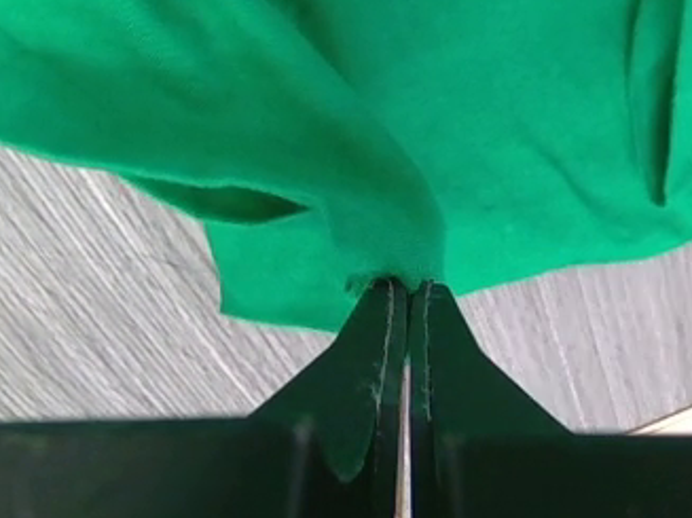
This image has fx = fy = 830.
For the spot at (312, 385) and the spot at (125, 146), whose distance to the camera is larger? The spot at (125, 146) sits farther back.
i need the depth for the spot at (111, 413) It's roughly 0.275 m from the lens.
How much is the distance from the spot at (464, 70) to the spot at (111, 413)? The distance is about 0.156 m.
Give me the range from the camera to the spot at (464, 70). Roughly 0.213 m.
